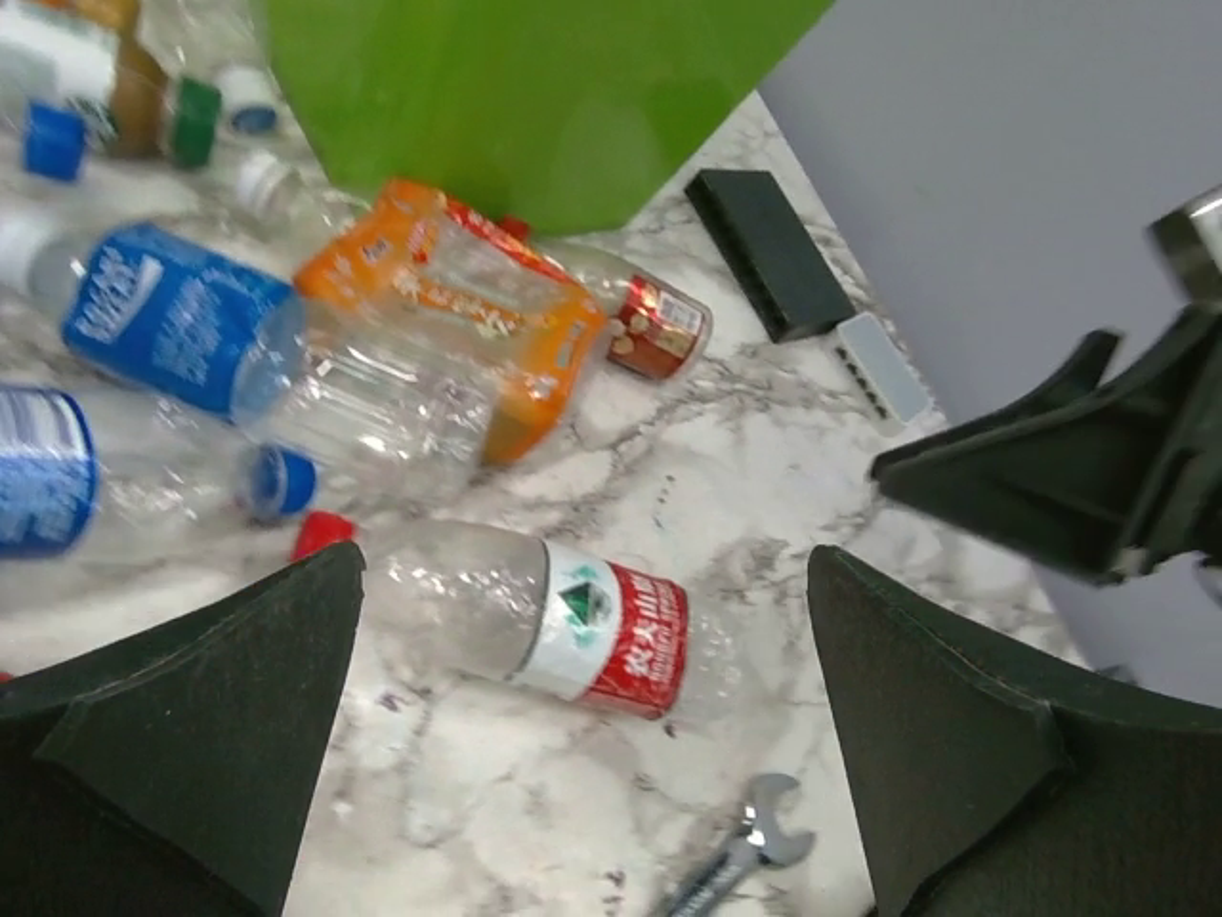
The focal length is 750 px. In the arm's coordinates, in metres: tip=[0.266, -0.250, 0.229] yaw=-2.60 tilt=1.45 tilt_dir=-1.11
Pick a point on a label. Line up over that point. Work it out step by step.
Label: at (48, 469)
Spot straight below the gripper: (305, 749)
Offset right in the picture ~ -0.109 m
Offset up in the picture ~ 0.057 m
Picture right, in the arm's axes = (cos(yaw), sin(yaw)) = (cos(-2.60), sin(-2.60)) = (-0.857, -0.516)
Picture up, in the arm's axes = (-sin(yaw), cos(yaw)) = (0.516, -0.857)
Move = offset right * picture right + offset up * picture up = -0.109 * (-0.857, -0.516) + 0.057 * (0.516, -0.857) = (0.123, 0.007) m
New position = tip + move = (0.266, -0.250) + (0.123, 0.007) = (0.389, -0.243) m
Distance to move = sqrt(0.123**2 + 0.007**2) = 0.123 m
Lined up before moving (within 0.02 m)? 0.123 >= 0.02, so no
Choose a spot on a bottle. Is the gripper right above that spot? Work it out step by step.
Bottle: at (489, 602)
Spot straight below the gripper: (305, 749)
Offset right in the picture ~ 0.049 m
Offset up in the picture ~ 0.054 m
Picture right, in the arm's axes = (cos(yaw), sin(yaw)) = (cos(-2.60), sin(-2.60)) = (-0.857, -0.516)
Picture up, in the arm's axes = (-sin(yaw), cos(yaw)) = (0.516, -0.857)
Move = offset right * picture right + offset up * picture up = 0.049 * (-0.857, -0.516) + 0.054 * (0.516, -0.857) = (-0.014, -0.072) m
New position = tip + move = (0.266, -0.250) + (-0.014, -0.072) = (0.252, -0.322) m
Distance to move = sqrt((-0.014)**2 + (-0.072)**2) = 0.073 m
Lined up (within 0.02 m)? 0.073 >= 0.02, so no
